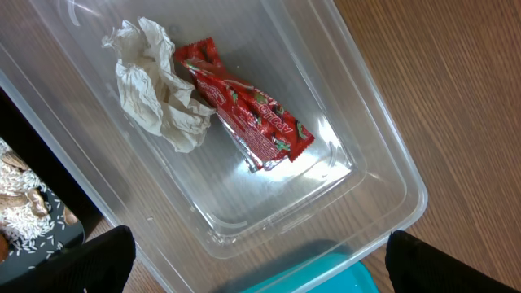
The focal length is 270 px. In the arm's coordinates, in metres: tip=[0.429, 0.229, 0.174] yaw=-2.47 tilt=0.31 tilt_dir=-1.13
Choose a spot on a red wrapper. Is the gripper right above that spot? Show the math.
Red wrapper: at (272, 137)
Spot straight below the gripper: (249, 157)
Gap right in the image ~ 0.019 m
Gap up in the image ~ 0.021 m
Image right, in the arm's axes = (cos(yaw), sin(yaw)) = (cos(-2.47), sin(-2.47)) = (-0.783, -0.622)
Image up, in the arm's axes = (-sin(yaw), cos(yaw)) = (0.622, -0.783)
Move = gap right * image right + gap up * image up = 0.019 * (-0.783, -0.622) + 0.021 * (0.622, -0.783) = (-0.002, -0.028) m
New position = tip + move = (0.429, 0.229) + (-0.002, -0.028) = (0.427, 0.201) m
Distance to move = sqrt((-0.002)**2 + (-0.028)**2) = 0.028 m
Lined up (within 0.02 m)? 0.028 >= 0.02, so no
